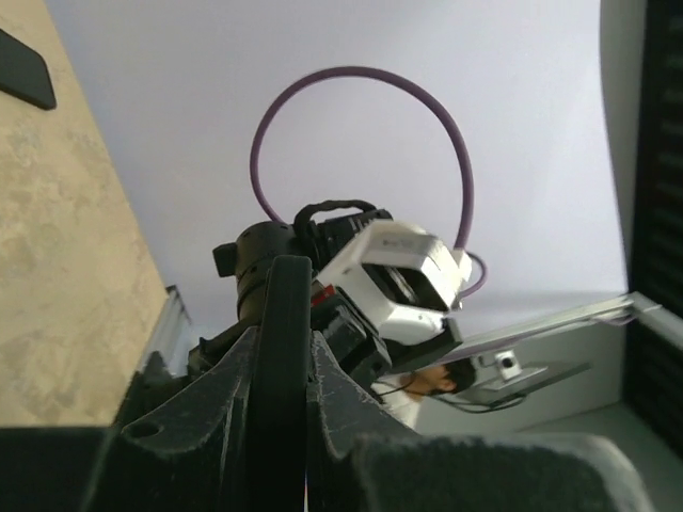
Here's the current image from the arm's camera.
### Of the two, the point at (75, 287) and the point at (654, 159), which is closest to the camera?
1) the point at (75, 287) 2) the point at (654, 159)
1

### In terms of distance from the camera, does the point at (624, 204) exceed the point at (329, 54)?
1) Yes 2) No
1

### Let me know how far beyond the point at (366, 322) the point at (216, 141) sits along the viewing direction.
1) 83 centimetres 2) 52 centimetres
2

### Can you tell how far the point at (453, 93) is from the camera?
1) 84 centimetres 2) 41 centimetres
1

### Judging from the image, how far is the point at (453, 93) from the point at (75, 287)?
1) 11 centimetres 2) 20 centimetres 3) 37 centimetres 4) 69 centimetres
4

